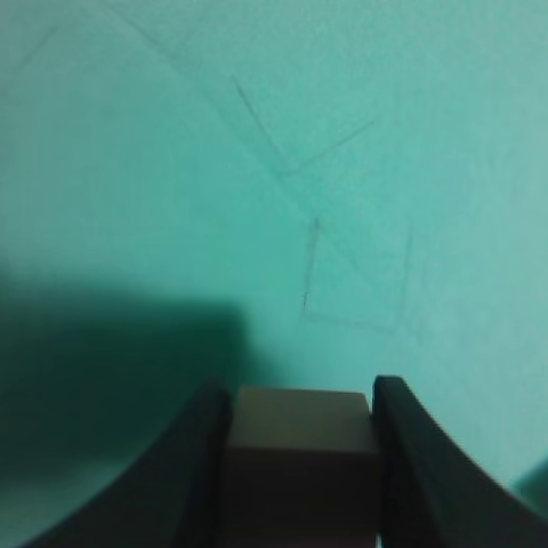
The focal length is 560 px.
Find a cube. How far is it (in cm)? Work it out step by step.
Pixel: (303, 462)
Edge pixels: (223, 466), (382, 471)
Size in pixels = sqrt((382 - 223)**2 + (471 - 466)**2) = 159 px
Physical size ~ 2.8 cm
Depth = focal length * physical size / size in pixels = 560 * 2.8 / 159 = 9.9 cm
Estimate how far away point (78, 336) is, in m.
0.179
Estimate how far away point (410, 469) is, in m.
0.088
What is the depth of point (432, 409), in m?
0.182
